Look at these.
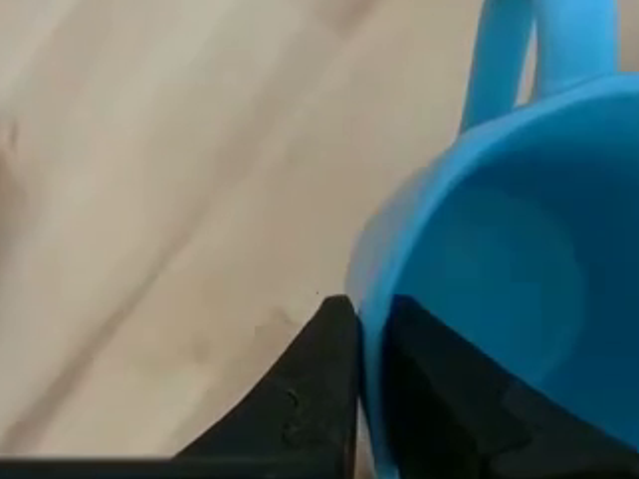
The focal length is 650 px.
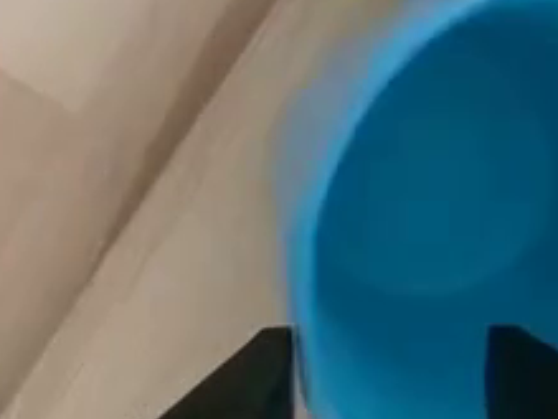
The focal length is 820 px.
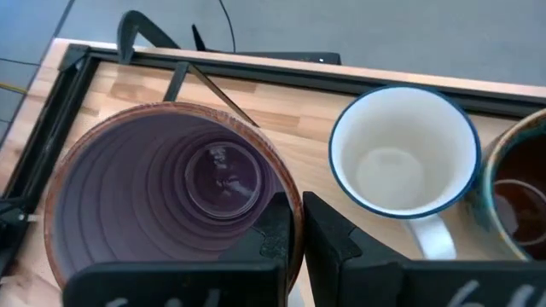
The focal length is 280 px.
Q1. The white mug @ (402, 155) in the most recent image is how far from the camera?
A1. 267 mm

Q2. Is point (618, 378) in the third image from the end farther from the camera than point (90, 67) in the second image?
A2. no

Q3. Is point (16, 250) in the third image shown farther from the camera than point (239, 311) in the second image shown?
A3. yes

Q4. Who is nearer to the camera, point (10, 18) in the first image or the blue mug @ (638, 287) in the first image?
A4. the blue mug @ (638, 287) in the first image

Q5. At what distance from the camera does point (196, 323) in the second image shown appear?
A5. 211 mm

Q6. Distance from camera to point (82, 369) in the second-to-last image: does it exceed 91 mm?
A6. yes

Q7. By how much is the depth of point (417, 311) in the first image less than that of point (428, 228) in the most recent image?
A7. 69 mm

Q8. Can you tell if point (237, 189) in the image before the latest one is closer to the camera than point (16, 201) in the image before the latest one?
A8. yes

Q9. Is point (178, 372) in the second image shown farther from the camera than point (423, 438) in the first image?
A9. yes

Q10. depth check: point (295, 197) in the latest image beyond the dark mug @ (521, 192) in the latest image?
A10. no

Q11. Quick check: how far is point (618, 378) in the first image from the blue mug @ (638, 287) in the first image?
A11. 21 mm

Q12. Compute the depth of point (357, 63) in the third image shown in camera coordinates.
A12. 1229 mm

